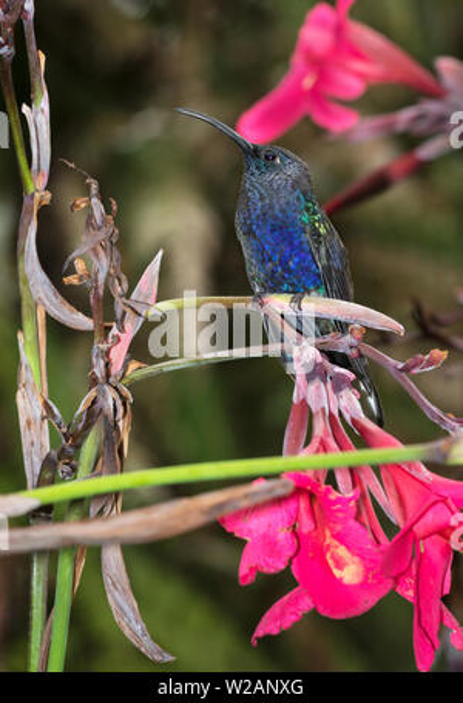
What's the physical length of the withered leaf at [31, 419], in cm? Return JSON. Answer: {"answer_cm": 4.9}
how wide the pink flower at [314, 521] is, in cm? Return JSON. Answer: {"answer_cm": 5.0}
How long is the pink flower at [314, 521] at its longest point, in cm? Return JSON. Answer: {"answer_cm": 8.6}
